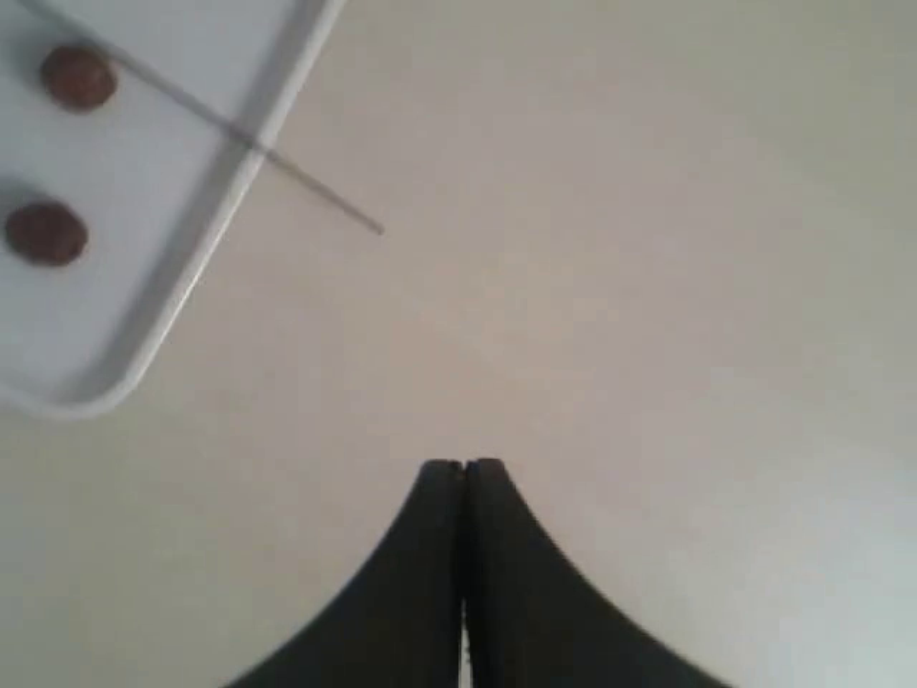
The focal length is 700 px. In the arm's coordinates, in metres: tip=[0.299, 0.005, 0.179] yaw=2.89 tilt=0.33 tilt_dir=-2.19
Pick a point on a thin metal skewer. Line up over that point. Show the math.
Thin metal skewer: pixel (145, 72)
Where the gripper would land: (398, 372)
Offset right in the image: about -0.107 m
Offset up in the image: about 0.124 m
Image right, in the arm's axes = (cos(yaw), sin(yaw)) = (cos(2.89), sin(2.89)) = (-0.969, 0.249)
Image up, in the arm's axes = (-sin(yaw), cos(yaw)) = (-0.249, -0.969)
Move = offset right * image right + offset up * image up = -0.107 * (-0.969, 0.249) + 0.124 * (-0.249, -0.969) = (0.073, -0.147) m
Goal = tip + move = (0.299, 0.005) + (0.073, -0.147) = (0.372, -0.142) m
Distance to move = sqrt(0.073^2 + (-0.147)^2) = 0.164 m
Lined up before the move (within 0.02 m)? 0.164 >= 0.02, so no
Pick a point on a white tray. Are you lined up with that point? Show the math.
White tray: pixel (154, 179)
Where the gripper would land: (398, 372)
Offset right in the image: about -0.103 m
Offset up in the image: about 0.080 m
Image right, in the arm's axes = (cos(yaw), sin(yaw)) = (cos(2.89), sin(2.89)) = (-0.969, 0.249)
Image up, in the arm's axes = (-sin(yaw), cos(yaw)) = (-0.249, -0.969)
Move = offset right * image right + offset up * image up = -0.103 * (-0.969, 0.249) + 0.080 * (-0.249, -0.969) = (0.080, -0.103) m
Goal = tip + move = (0.299, 0.005) + (0.080, -0.103) = (0.379, -0.098) m
Distance to move = sqrt(0.080^2 + (-0.103)^2) = 0.130 m
Lined up (within 0.02 m)? 0.130 >= 0.02, so no
